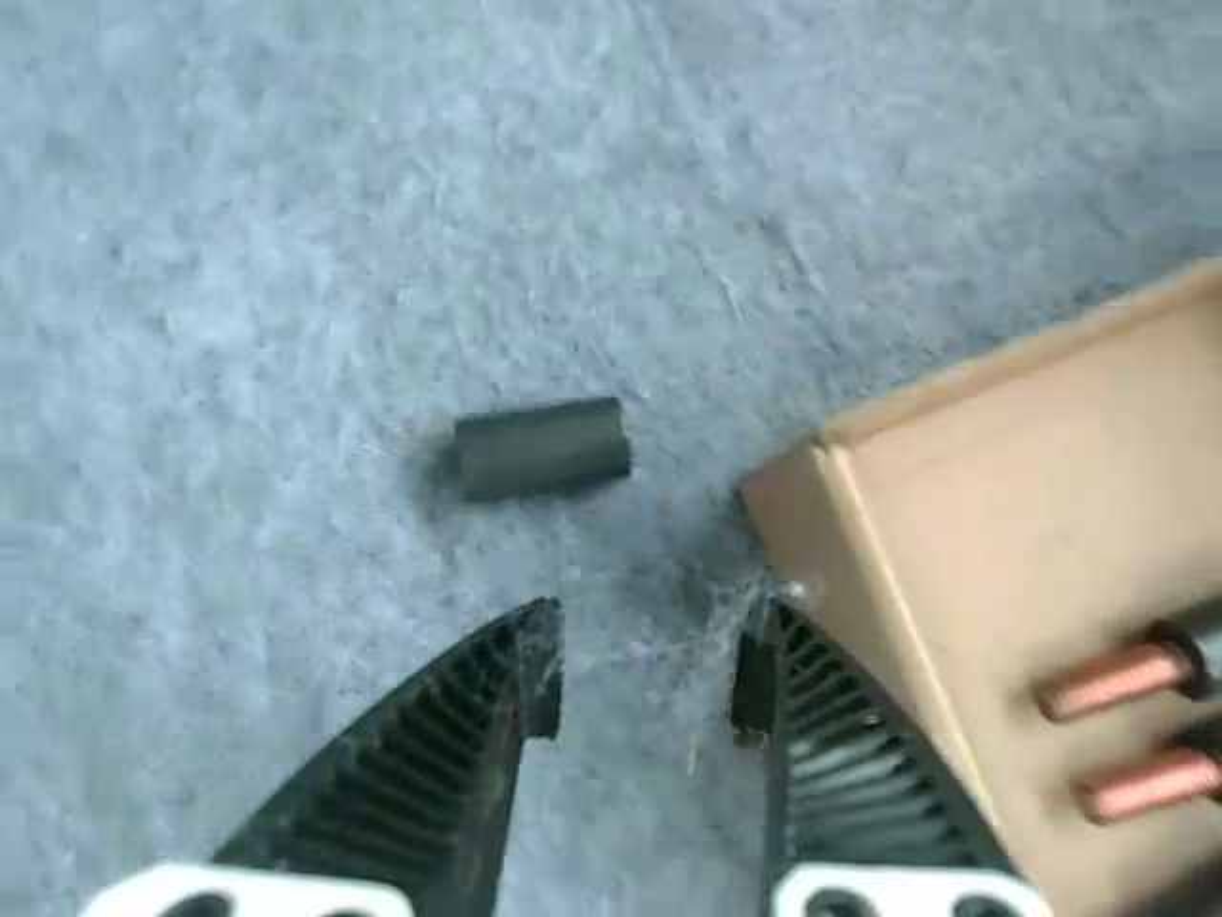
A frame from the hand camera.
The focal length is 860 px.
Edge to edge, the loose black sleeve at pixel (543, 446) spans 1.8 cm.
